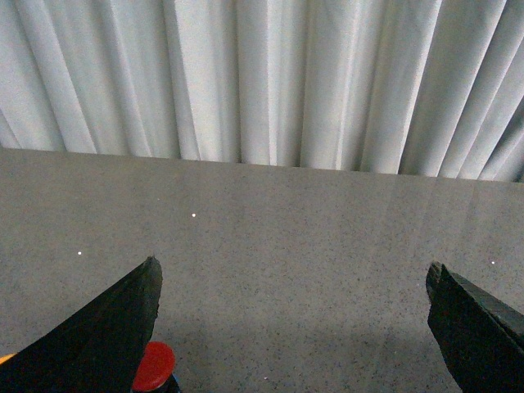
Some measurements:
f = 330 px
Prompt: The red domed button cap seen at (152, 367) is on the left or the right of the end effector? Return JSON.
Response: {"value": "left"}

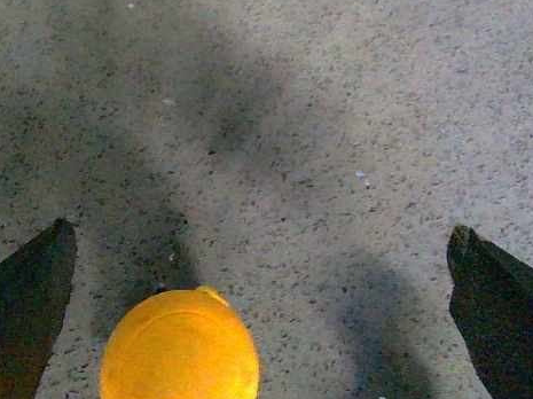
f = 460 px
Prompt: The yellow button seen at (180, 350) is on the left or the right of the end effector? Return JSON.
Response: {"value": "left"}

